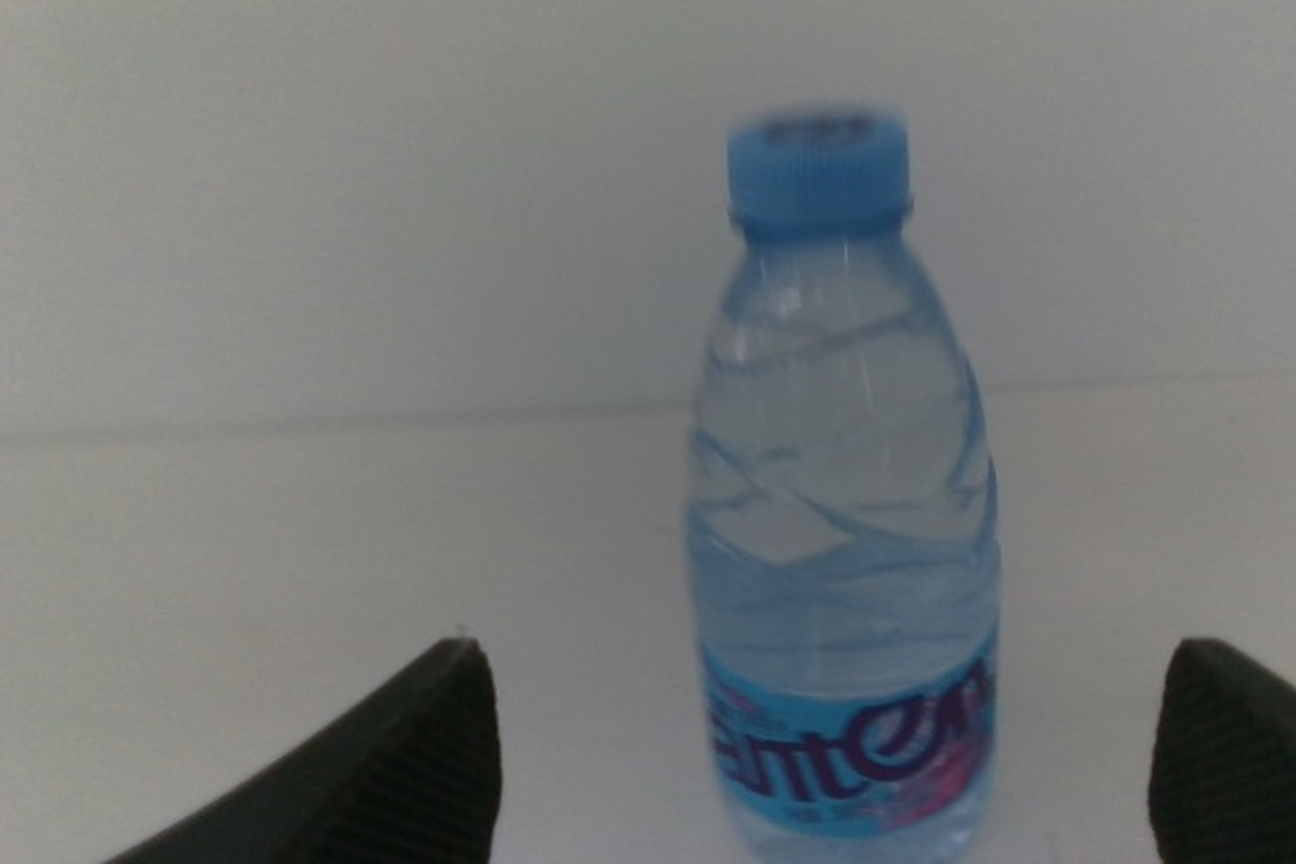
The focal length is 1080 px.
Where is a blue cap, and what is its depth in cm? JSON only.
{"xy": [812, 157], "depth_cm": 17.4}
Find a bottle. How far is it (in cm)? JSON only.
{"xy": [841, 464], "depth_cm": 19.3}
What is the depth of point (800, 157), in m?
0.175
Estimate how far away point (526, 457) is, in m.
0.443
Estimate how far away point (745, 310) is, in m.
0.192
